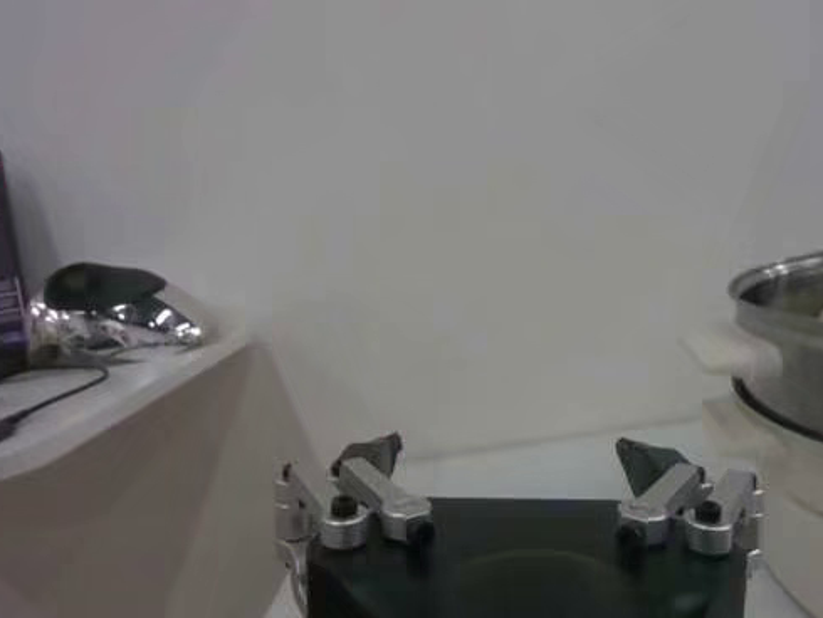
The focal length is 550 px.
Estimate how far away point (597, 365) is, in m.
0.70
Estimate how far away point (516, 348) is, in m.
0.70
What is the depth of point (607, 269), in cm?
67.4
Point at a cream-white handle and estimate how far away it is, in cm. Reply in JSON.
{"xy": [731, 353], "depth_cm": 36.0}
